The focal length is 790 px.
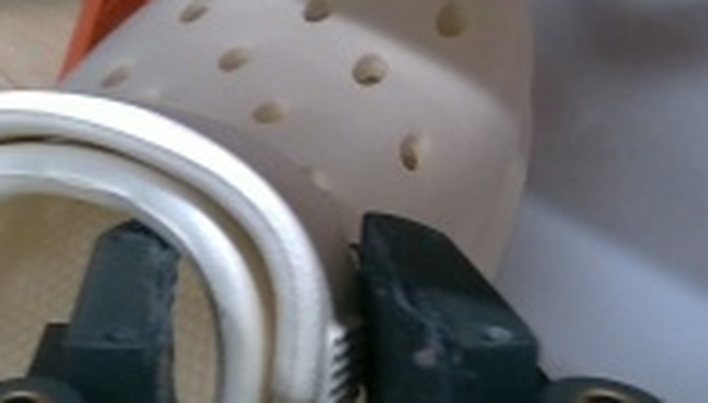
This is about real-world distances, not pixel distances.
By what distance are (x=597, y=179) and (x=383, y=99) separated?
0.342 ft

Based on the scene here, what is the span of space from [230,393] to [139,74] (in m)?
0.092

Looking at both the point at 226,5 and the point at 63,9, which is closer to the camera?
the point at 226,5

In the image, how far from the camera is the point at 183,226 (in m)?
0.093

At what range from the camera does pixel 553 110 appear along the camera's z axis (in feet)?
0.841

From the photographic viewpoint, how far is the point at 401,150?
148mm

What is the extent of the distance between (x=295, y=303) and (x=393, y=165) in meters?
0.059

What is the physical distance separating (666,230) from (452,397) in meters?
0.169

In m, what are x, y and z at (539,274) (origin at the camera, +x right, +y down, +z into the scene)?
(0.046, 0.019, 0.215)

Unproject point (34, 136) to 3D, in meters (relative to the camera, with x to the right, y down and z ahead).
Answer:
(-0.042, -0.009, 0.098)

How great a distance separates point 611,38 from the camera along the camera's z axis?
281mm

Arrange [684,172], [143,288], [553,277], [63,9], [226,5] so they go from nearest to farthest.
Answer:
[143,288], [226,5], [553,277], [684,172], [63,9]

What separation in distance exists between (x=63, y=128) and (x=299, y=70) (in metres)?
0.072

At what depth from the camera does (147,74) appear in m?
0.160

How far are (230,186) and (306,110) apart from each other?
61 millimetres

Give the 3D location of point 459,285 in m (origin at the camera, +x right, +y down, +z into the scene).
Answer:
(0.011, 0.009, 0.089)

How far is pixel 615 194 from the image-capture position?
0.774 feet

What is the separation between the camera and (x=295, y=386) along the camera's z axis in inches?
3.42

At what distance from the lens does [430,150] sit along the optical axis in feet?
0.491

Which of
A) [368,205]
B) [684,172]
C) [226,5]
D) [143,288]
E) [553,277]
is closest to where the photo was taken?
[143,288]

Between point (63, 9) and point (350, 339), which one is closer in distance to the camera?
point (350, 339)

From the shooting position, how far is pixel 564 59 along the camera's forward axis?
272 millimetres

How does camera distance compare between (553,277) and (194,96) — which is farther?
(553,277)
